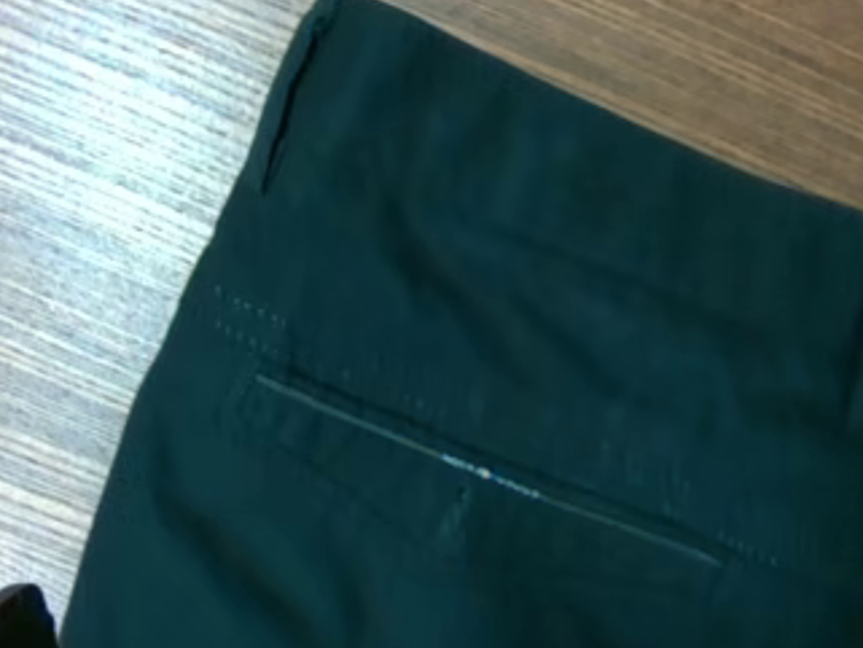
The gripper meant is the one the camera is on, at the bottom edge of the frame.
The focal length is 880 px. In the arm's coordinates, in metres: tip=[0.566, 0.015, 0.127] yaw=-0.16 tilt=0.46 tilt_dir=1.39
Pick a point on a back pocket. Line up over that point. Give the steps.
Back pocket: pixel (512, 506)
Going straight down, the gripper lands at: (476, 457)
Gap right in the image ≈ 0.009 m
Gap up in the image ≈ -0.013 m
Image right, in the arm's axes = (cos(yaw), sin(yaw)) = (cos(-0.16), sin(-0.16)) = (0.987, -0.159)
Image up, in the arm's axes = (-sin(yaw), cos(yaw)) = (0.159, 0.987)
Move = gap right × image right + gap up × image up = 0.009 × (0.987, -0.159) + (-0.013) × (0.159, 0.987) = (0.007, -0.014) m
Target = tip + move = (0.566, 0.015) + (0.007, -0.014) = (0.573, 0.001) m
Length of the move = √(0.007² + (-0.014)²) = 0.016 m
Lined up before moving (within 0.02 m)? 0.016 < 0.02, so yes
